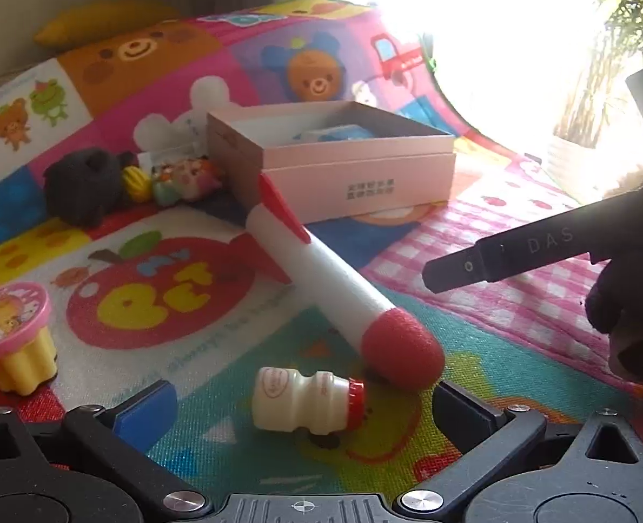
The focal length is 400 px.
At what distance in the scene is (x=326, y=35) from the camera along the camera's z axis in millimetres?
539

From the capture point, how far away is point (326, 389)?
0.446 ft

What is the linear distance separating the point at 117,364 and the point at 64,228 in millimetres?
216

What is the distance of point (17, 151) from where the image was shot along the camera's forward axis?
36.5 centimetres

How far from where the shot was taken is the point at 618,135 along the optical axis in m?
1.32

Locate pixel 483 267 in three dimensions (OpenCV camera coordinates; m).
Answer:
(0.087, 0.002, 0.206)

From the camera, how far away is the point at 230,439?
0.16m

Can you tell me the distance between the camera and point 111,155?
1.106 ft

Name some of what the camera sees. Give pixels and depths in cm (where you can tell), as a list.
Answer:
- pink-topped yellow stamp toy (10, 340): 13.7 cm
- black plush (85, 188): 31.1 cm
- red cap (356, 404): 13.7 cm
- potted plant (626, 10)
- open pink box (334, 161): 32.1 cm

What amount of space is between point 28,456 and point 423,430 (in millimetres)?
151

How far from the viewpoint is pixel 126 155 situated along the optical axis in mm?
363

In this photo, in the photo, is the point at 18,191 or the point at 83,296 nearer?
the point at 83,296

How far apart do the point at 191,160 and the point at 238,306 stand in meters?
0.20

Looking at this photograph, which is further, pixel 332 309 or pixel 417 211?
pixel 417 211

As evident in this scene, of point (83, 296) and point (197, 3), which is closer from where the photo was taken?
point (83, 296)

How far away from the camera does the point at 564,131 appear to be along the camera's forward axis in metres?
1.54

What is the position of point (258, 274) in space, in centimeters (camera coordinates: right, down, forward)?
(-4.2, 0.9, 26.9)
